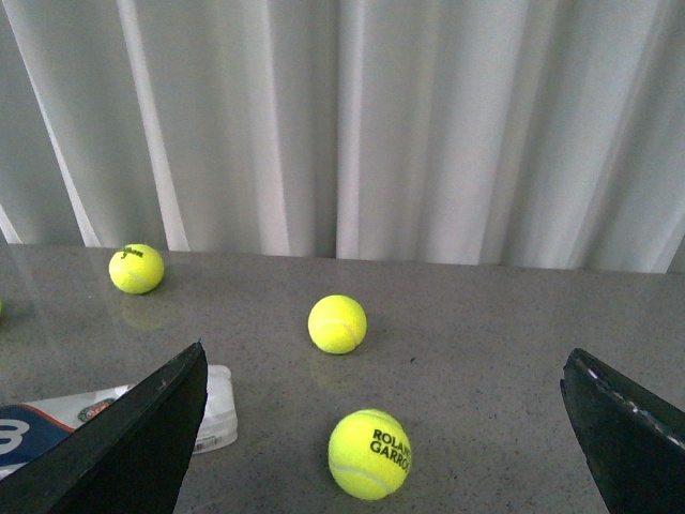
Question: Taking depth into account, what's the distance between the spot at pixel (26, 282) and the ball at pixel (369, 455) in cm? Round it.
Answer: 58 cm.

Question: How far back from the lens is the ball at pixel (369, 455) in cm? Round it.
Answer: 32 cm.

Question: Depth reading at the spot at pixel (628, 427) in cm? Round it.
Answer: 8 cm.

Question: how far away is the spot at pixel (628, 427) from the spot at pixel (298, 408)
(in cm) Round it.
Answer: 38 cm.

Question: Can you tell how far the spot at pixel (26, 282) is from the camera in cm? Round it.
Answer: 62 cm.

